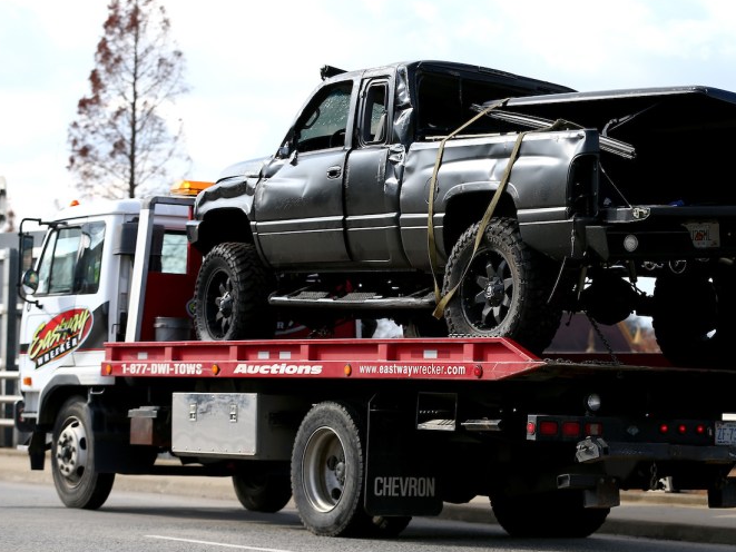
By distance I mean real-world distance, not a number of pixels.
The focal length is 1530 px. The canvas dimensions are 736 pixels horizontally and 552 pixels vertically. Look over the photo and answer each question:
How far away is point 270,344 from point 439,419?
5.56 ft

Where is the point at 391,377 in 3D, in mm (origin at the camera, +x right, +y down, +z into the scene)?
(162, 706, 10603)

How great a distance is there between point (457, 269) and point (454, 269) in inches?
0.6

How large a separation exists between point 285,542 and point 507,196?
308 centimetres

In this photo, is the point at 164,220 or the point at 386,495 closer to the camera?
the point at 386,495

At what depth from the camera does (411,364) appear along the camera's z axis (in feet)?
34.3

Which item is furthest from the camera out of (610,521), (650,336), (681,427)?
(650,336)

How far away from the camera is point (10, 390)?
1016 inches

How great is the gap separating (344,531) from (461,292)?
83.3 inches

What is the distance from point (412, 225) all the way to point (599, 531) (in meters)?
3.88

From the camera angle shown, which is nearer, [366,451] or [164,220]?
[366,451]

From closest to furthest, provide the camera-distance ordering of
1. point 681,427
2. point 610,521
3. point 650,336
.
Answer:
point 681,427 < point 610,521 < point 650,336

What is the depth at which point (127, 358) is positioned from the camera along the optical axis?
45.8 ft

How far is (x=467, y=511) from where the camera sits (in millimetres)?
14533

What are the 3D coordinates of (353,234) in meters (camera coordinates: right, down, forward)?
(-0.11, -0.32, 11.68)

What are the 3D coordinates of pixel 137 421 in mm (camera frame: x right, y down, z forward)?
(-2116, 1335, 14148)

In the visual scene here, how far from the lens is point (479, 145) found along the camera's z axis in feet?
35.0

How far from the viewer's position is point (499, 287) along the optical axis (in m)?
10.3

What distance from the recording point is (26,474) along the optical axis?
20.2 meters

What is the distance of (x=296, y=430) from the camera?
41.1 ft

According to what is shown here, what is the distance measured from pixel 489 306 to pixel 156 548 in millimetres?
2872

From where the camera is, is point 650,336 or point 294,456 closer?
point 294,456

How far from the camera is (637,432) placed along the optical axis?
10.1 metres
